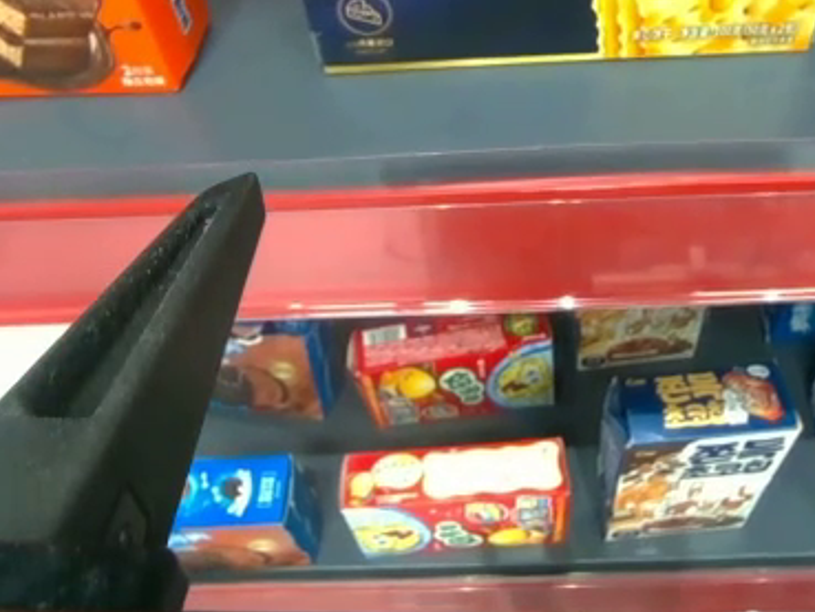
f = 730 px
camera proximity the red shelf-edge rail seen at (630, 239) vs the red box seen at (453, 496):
The red shelf-edge rail
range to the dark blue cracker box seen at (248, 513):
51.8 cm
